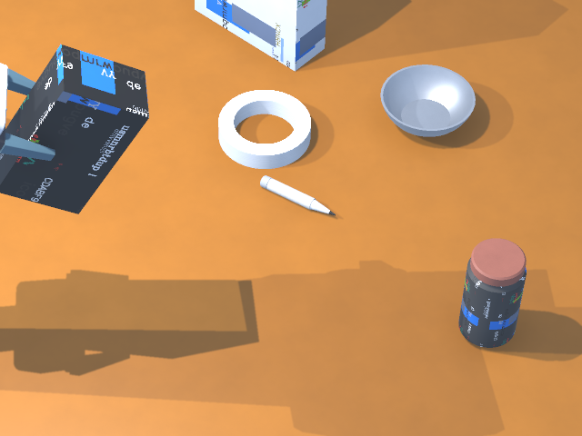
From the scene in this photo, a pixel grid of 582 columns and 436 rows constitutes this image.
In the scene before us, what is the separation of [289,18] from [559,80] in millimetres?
357

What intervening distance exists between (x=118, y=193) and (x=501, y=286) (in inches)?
19.41

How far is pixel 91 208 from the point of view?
1.93m

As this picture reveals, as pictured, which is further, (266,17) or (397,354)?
(266,17)

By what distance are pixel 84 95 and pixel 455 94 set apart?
63.4 centimetres

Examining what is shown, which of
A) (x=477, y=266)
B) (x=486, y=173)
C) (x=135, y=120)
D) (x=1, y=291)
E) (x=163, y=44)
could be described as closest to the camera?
(x=135, y=120)

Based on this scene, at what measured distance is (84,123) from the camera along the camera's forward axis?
1580 mm

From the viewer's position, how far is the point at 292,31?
6.699 feet

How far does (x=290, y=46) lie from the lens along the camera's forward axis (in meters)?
2.06

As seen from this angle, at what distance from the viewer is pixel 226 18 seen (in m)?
2.12

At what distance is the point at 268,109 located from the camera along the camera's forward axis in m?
2.03

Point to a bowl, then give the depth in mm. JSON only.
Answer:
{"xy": [427, 100], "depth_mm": 2052}

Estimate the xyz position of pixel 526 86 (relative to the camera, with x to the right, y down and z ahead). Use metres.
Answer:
(0.300, -0.167, 2.078)

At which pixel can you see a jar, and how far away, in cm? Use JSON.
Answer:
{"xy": [492, 292], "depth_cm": 172.2}

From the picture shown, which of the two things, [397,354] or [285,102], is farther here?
[285,102]

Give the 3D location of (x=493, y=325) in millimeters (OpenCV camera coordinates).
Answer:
(218, 116, 1763)

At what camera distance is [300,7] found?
6.610 ft

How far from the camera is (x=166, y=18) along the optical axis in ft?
7.06

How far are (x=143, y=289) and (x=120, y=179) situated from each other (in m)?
0.17
